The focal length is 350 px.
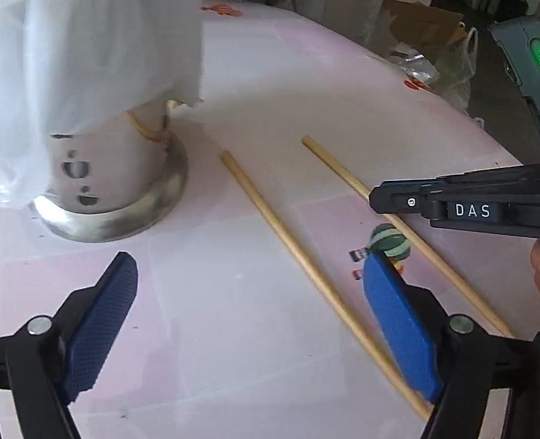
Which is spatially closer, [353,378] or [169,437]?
[169,437]

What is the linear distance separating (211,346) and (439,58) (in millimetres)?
1285

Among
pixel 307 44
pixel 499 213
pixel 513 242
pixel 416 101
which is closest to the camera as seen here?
pixel 499 213

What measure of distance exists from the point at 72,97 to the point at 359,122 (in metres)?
0.26

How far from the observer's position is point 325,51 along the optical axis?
15.21 inches

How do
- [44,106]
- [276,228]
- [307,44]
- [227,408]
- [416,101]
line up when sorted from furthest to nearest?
[307,44], [416,101], [276,228], [227,408], [44,106]

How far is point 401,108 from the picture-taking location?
335 millimetres

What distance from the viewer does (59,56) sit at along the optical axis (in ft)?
0.28

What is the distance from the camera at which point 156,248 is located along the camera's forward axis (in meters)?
0.20

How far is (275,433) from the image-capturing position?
5.78 inches

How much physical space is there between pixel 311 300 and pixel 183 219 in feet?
0.30

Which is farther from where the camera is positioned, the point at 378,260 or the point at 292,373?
the point at 292,373

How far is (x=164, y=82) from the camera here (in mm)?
133

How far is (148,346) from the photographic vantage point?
162 mm

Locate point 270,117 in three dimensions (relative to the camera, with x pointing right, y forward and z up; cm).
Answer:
(0.1, 28.7, 8.7)

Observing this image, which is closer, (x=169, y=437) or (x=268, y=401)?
(x=169, y=437)

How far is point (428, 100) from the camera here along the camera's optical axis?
14.15 inches

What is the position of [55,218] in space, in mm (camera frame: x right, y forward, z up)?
(-132, 184, -3)

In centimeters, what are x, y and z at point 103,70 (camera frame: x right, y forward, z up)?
(-5.6, 9.9, 4.9)

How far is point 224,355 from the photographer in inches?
6.61

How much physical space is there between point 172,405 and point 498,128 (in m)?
1.77

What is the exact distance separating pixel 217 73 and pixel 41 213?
0.706ft

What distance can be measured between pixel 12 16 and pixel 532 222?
0.679ft
